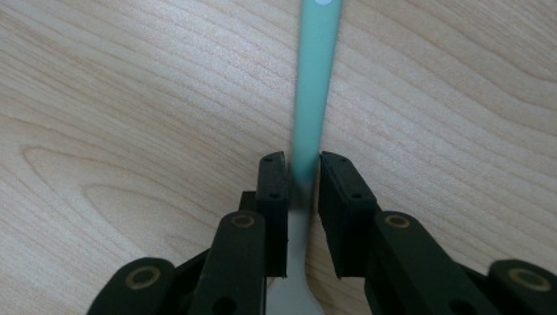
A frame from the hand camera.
(1) distance camera the spot at (111, 172)
[inches] Leave out the unit.
Solution: 4
(2) Does the spot at (555, 213) fall at a range of less than 3 inches from the camera?
Solution: No
(3) From where this photo was taken, how far away is the spot at (459, 84)? [inches] Leave out the unit.
Solution: 4
